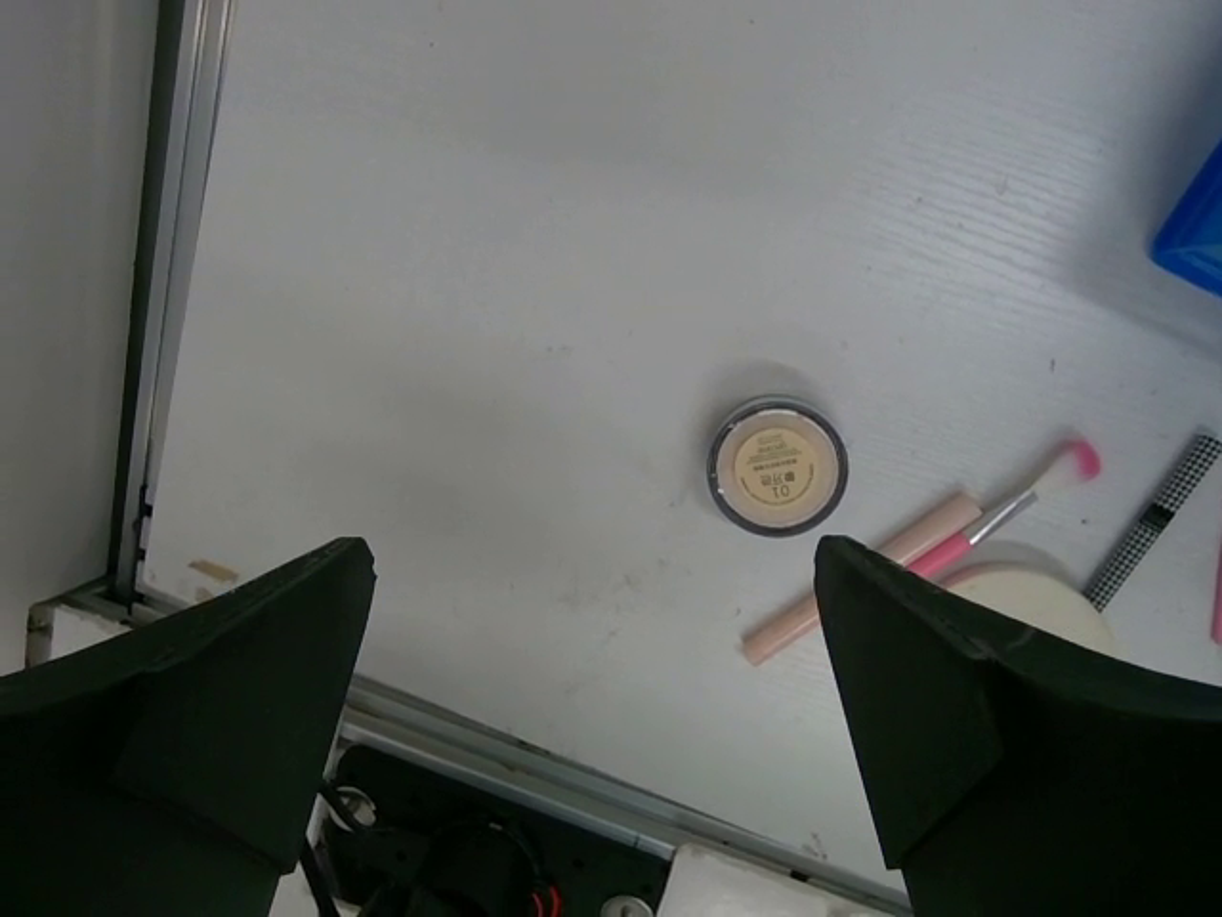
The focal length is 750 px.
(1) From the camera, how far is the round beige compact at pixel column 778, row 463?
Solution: 33.0 cm
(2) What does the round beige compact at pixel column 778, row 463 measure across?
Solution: 6.1 cm
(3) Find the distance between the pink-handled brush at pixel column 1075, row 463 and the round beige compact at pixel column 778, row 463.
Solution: 13.2 cm
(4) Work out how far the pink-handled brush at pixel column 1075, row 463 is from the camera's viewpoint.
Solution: 32.8 cm
